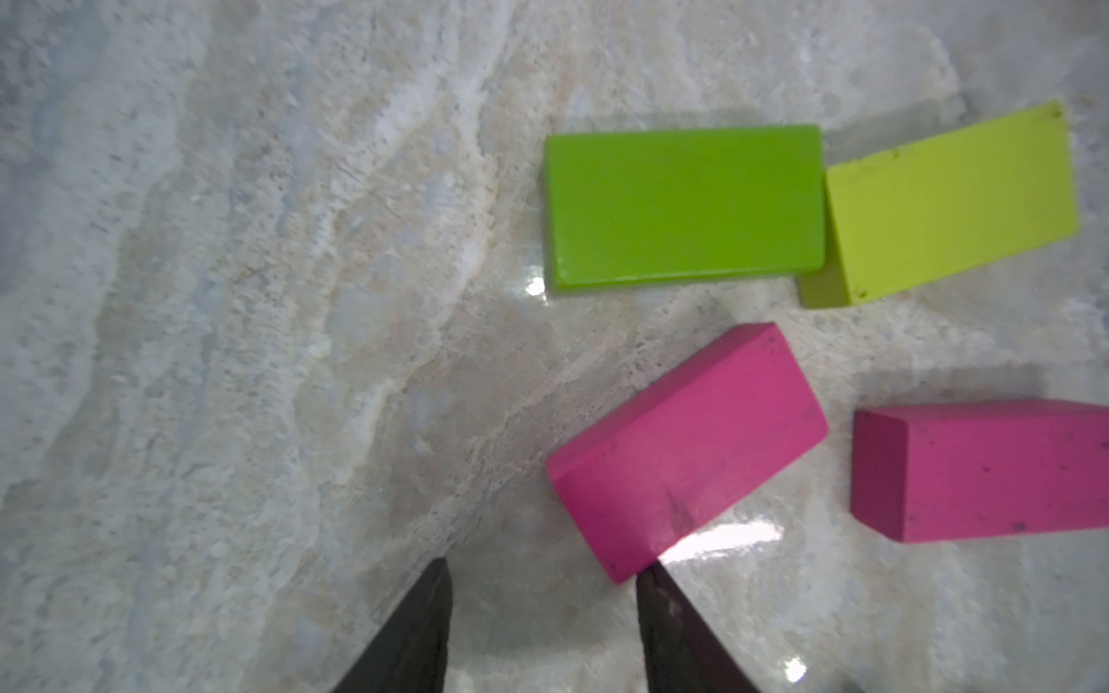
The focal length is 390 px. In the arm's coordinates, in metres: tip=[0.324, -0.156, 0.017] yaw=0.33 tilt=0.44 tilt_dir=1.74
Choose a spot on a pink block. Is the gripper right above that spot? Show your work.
Pink block: pixel (710, 431)
Where the gripper would land: (544, 561)
Gap right in the image: about 0.036 m
Gap up in the image: about 0.034 m
Image right, in the arm's axes = (cos(yaw), sin(yaw)) = (cos(0.33), sin(0.33)) = (0.946, 0.324)
Image up, in the arm's axes = (-sin(yaw), cos(yaw)) = (-0.324, 0.946)
Move = gap right * image right + gap up * image up = 0.036 * (0.946, 0.324) + 0.034 * (-0.324, 0.946) = (0.023, 0.044) m
Target = tip + move = (0.324, -0.156) + (0.023, 0.044) = (0.347, -0.112) m
Length of the move = sqrt(0.023^2 + 0.044^2) = 0.050 m
Lined up (within 0.02 m)? 0.050 >= 0.02, so no
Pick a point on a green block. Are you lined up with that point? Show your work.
Green block: pixel (687, 205)
Where the gripper would land: (544, 561)
Gap right in the image: about 0.029 m
Gap up in the image: about 0.080 m
Image right, in the arm's axes = (cos(yaw), sin(yaw)) = (cos(0.33), sin(0.33)) = (0.946, 0.324)
Image up, in the arm's axes = (-sin(yaw), cos(yaw)) = (-0.324, 0.946)
Move = gap right * image right + gap up * image up = 0.029 * (0.946, 0.324) + 0.080 * (-0.324, 0.946) = (0.002, 0.085) m
Target = tip + move = (0.324, -0.156) + (0.002, 0.085) = (0.326, -0.071) m
Length of the move = sqrt(0.002^2 + 0.085^2) = 0.085 m
Lined up (within 0.02 m)? 0.085 >= 0.02, so no
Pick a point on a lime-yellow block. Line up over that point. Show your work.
Lime-yellow block: pixel (945, 203)
Where the gripper would land: (544, 561)
Gap right in the image: about 0.090 m
Gap up in the image: about 0.082 m
Image right, in the arm's axes = (cos(yaw), sin(yaw)) = (cos(0.33), sin(0.33)) = (0.946, 0.324)
Image up, in the arm's axes = (-sin(yaw), cos(yaw)) = (-0.324, 0.946)
Move = gap right * image right + gap up * image up = 0.090 * (0.946, 0.324) + 0.082 * (-0.324, 0.946) = (0.059, 0.107) m
Target = tip + move = (0.324, -0.156) + (0.059, 0.107) = (0.383, -0.049) m
Length of the move = sqrt(0.059^2 + 0.107^2) = 0.122 m
Lined up to begin with (within 0.02 m)? 0.122 >= 0.02, so no
